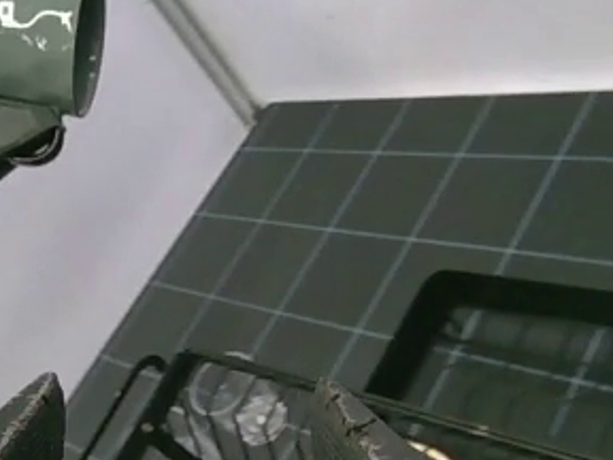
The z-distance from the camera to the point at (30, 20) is 44.1 cm.
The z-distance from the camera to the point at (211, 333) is 87.5 cm.
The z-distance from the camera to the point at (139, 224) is 103.9 cm.
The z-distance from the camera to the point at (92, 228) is 99.1 cm.
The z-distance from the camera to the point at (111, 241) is 101.1 cm.
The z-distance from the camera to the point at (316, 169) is 97.1 cm.
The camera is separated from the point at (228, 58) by 109.9 cm.
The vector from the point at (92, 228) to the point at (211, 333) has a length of 22.6 cm.
